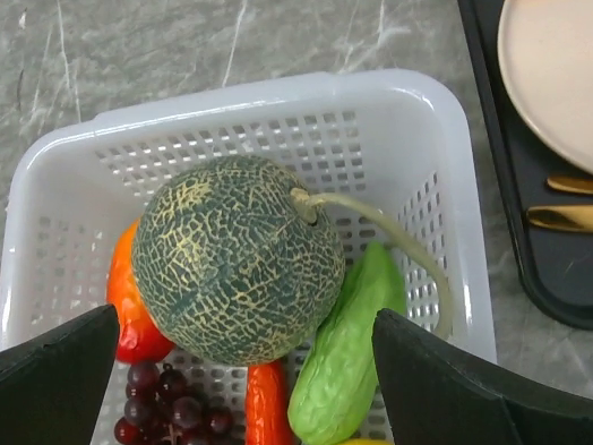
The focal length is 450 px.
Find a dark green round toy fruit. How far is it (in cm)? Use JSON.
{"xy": [240, 265], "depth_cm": 20.4}
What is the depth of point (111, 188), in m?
0.31
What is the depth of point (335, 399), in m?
0.26
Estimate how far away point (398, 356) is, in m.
0.12
